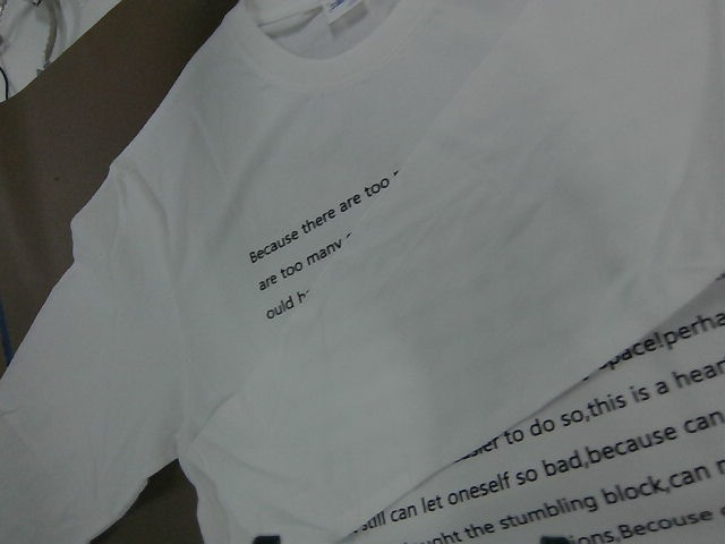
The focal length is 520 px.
distance from the surface at (348, 124) to the surface at (704, 84): 22 cm
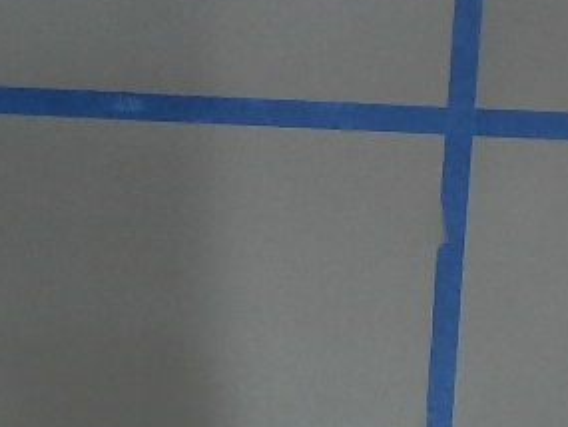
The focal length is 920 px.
distance from the surface at (234, 108) to the surface at (246, 406): 11 cm
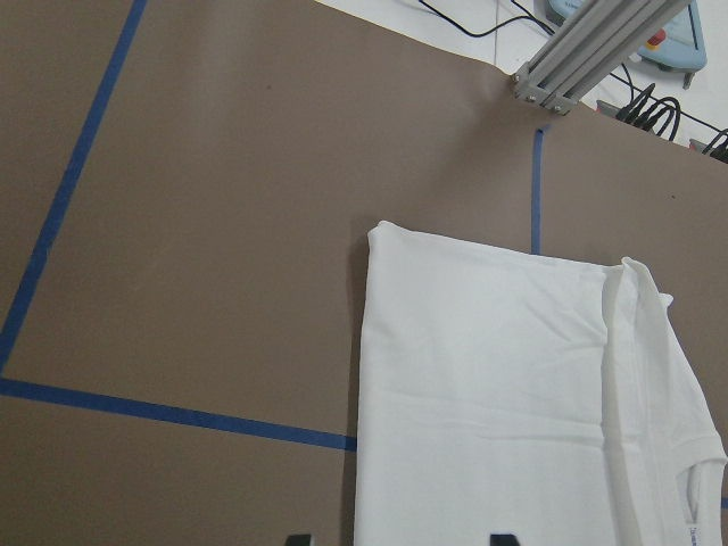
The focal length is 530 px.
distance from the surface at (527, 56) to the surface at (299, 196): 49 cm
